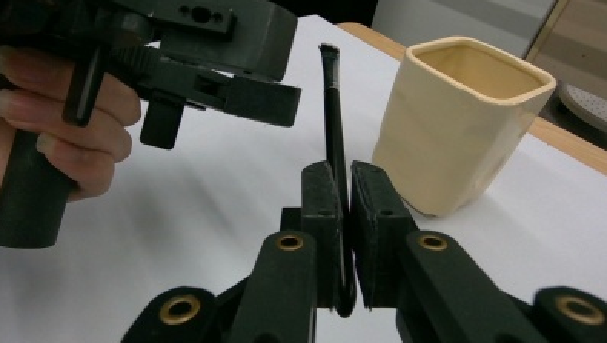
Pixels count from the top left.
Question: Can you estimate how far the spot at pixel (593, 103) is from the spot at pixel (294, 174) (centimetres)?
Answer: Going straight from the spot at pixel (294, 174) to the spot at pixel (593, 103) covers 183 cm.

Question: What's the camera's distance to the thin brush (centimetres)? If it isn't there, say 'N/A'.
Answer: From the look of it, the thin brush is 14 cm from the camera.

